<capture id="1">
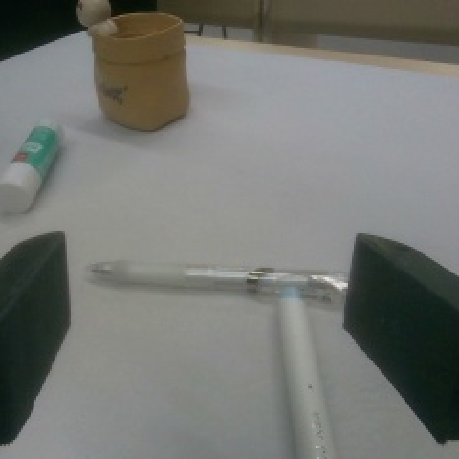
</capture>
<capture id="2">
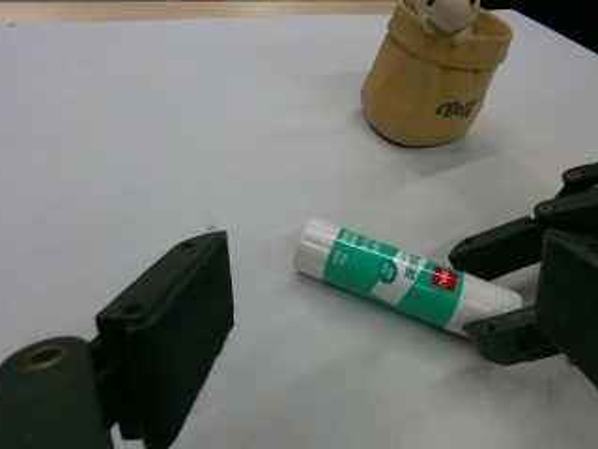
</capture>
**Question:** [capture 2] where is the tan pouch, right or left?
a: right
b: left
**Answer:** a

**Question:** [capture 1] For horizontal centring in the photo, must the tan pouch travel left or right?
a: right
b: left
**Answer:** a

